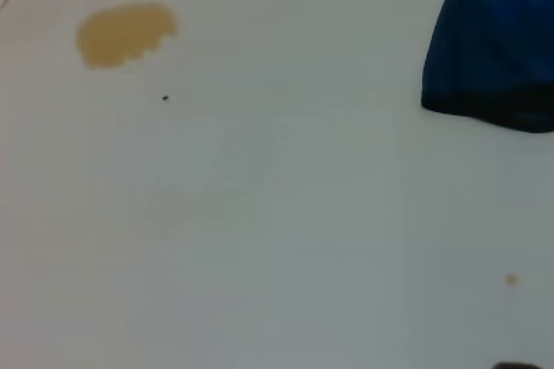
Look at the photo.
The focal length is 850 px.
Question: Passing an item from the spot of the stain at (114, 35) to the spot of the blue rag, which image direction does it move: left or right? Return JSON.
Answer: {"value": "right"}

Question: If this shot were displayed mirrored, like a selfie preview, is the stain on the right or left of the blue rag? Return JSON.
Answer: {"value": "right"}

